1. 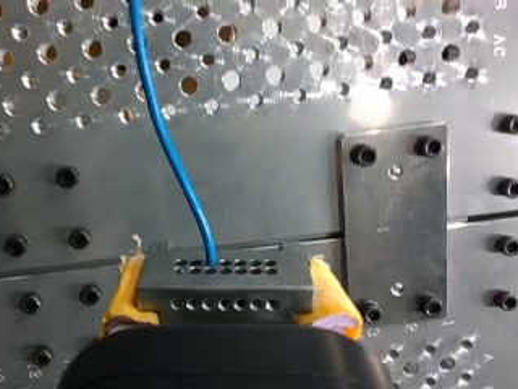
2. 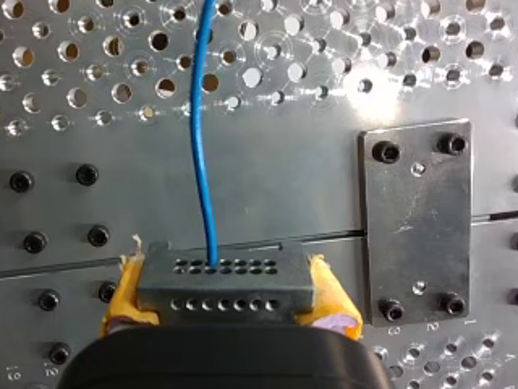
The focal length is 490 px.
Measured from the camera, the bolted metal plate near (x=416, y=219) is 23.6 centimeters away.
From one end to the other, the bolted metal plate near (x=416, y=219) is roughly 10.0 centimeters.
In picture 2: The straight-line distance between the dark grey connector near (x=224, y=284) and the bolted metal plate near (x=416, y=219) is 15.9 centimeters.
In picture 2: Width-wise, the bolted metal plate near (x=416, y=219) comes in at 5.1 centimeters.
